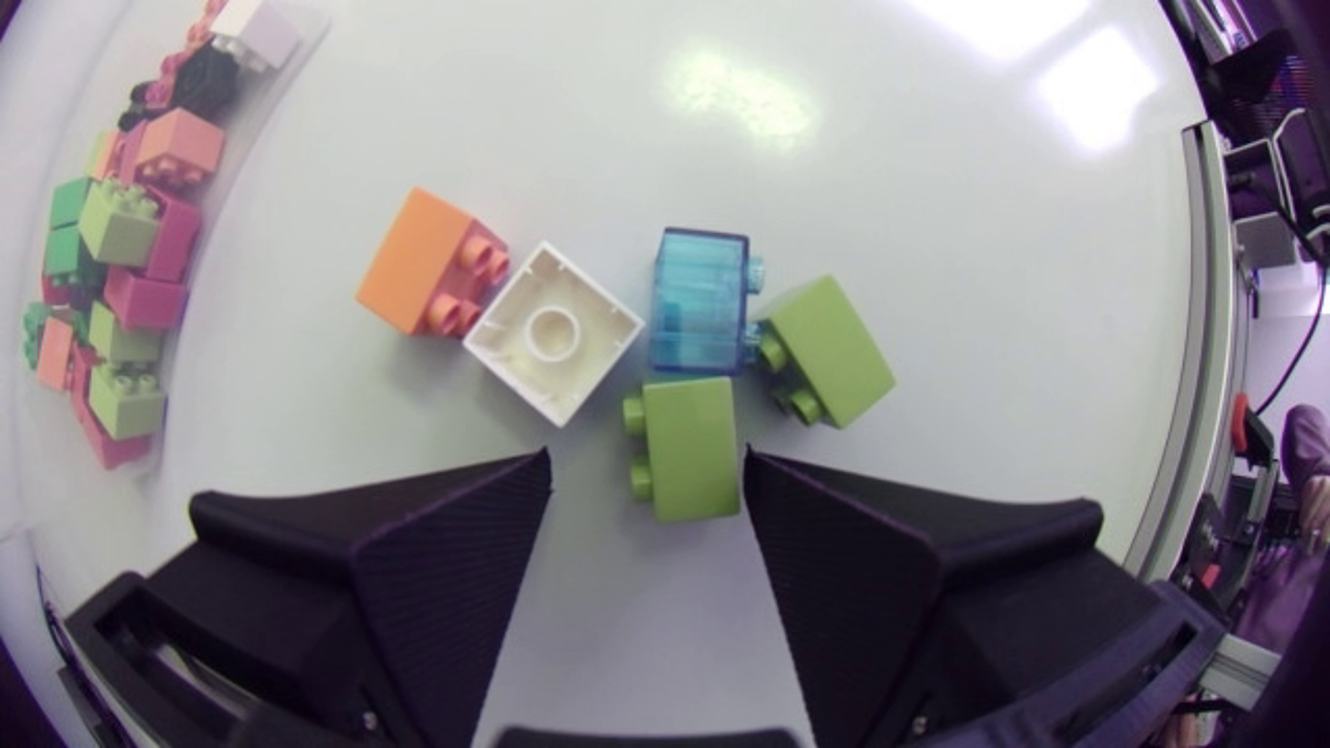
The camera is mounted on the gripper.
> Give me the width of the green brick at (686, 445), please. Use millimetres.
roughly 20 mm
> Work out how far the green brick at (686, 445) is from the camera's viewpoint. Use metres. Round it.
Estimated at 0.10 m.
